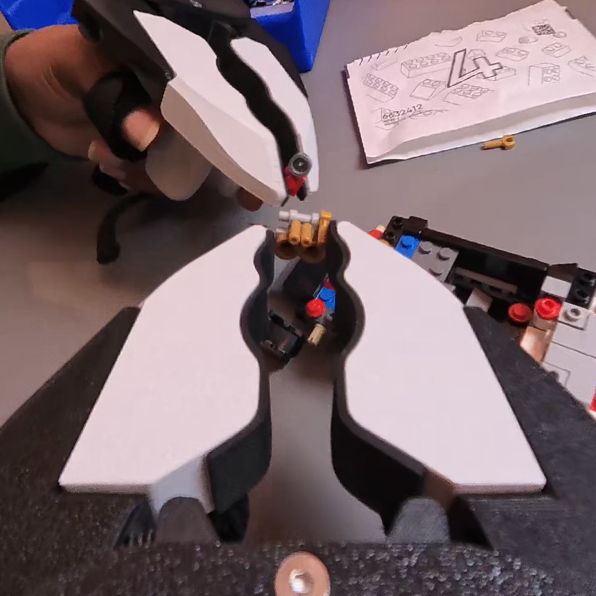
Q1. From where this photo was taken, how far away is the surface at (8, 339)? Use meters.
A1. 0.256 meters

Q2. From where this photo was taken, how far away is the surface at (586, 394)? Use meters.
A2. 0.147 meters

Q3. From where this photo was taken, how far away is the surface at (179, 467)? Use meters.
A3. 0.068 meters

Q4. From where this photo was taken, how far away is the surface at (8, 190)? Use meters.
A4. 0.325 meters

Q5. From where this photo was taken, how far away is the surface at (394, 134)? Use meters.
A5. 0.245 meters

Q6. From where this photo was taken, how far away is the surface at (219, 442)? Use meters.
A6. 0.070 meters

